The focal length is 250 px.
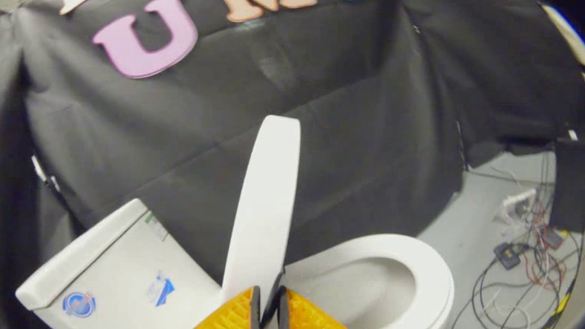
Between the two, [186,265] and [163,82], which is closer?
[186,265]

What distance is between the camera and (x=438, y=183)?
92.9 centimetres

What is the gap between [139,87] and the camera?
58.1 cm

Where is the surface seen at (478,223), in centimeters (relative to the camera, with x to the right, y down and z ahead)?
(73.3, 22.7, 74.7)

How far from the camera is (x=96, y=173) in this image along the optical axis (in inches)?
21.45

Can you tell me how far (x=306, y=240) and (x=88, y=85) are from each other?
0.895 meters

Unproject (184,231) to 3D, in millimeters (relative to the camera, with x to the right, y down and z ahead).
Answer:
(-310, 218, 649)

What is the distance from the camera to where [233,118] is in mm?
675

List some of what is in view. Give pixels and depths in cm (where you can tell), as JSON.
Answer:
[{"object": "black cloth wall", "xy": [203, 121], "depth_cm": 64.8}, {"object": "raised toilet lid", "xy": [265, 200]}]

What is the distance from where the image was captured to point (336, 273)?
42.1cm

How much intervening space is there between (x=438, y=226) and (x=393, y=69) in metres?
0.721

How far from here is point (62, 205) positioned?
0.468 m

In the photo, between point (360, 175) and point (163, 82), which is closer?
point (163, 82)

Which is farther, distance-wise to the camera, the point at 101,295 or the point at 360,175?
the point at 360,175

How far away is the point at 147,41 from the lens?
56.5 centimetres

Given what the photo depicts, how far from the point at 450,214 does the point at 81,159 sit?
1.356m

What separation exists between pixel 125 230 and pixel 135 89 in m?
0.469

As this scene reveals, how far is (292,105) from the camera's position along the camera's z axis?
28.58 inches
